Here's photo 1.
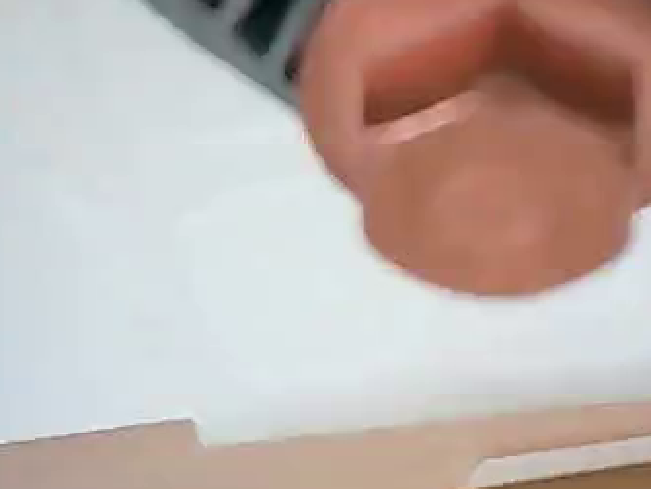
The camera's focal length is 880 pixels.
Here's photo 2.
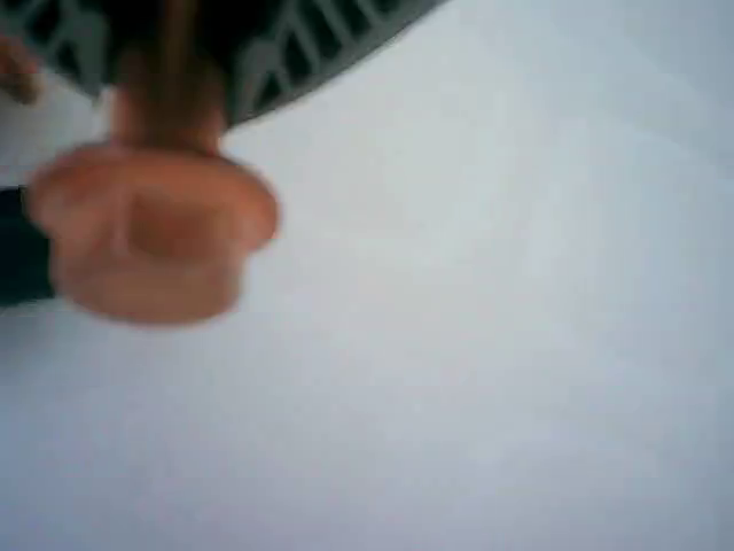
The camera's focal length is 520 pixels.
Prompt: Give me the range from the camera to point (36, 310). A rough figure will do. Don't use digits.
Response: twenty-three centimetres

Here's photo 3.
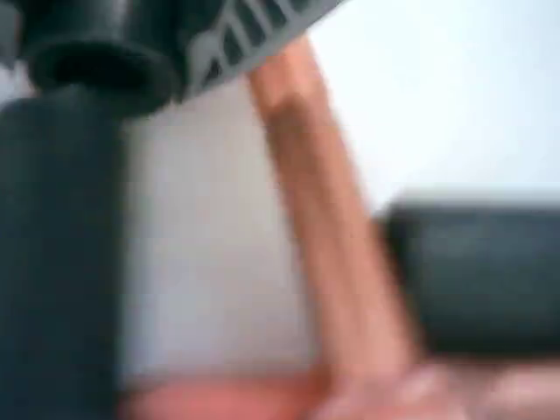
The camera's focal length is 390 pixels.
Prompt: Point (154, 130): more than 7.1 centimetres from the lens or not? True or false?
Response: true

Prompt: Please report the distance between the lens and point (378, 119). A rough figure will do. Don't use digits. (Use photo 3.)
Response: thirteen centimetres

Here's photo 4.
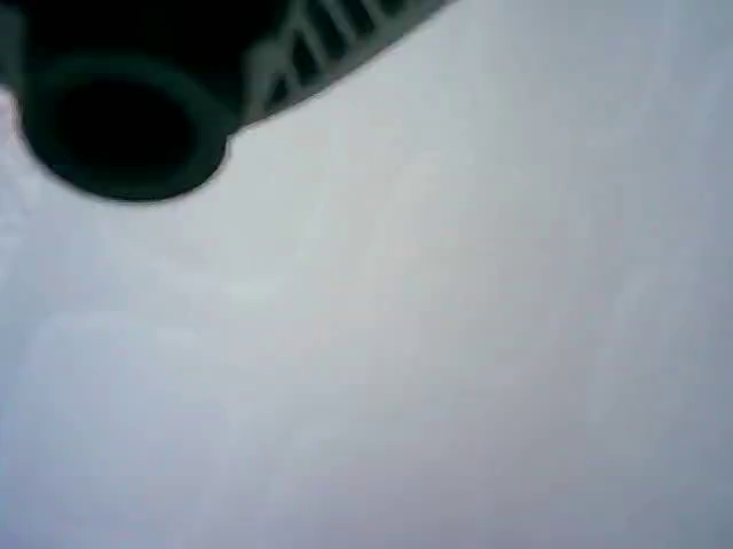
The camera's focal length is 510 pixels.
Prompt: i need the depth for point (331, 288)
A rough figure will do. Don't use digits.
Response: twenty-nine centimetres

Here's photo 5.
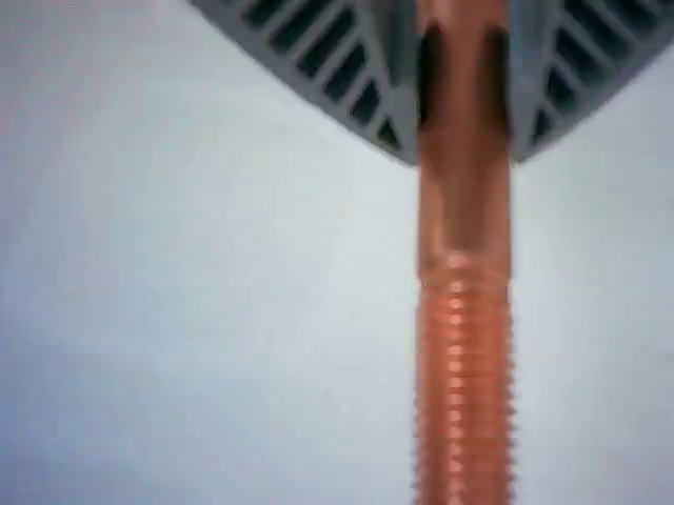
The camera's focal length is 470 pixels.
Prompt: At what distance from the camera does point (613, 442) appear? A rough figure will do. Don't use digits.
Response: twenty-five centimetres

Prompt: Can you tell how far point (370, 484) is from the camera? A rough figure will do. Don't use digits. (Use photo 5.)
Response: twenty-six centimetres

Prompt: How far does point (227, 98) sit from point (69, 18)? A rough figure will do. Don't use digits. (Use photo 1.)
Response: five centimetres

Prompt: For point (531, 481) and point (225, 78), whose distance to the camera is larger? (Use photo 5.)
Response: point (531, 481)

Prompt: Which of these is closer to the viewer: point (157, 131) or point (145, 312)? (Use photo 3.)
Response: point (157, 131)

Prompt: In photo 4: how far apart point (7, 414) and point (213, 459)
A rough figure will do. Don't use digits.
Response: twelve centimetres

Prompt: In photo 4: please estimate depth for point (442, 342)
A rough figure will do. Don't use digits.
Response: twenty-nine centimetres

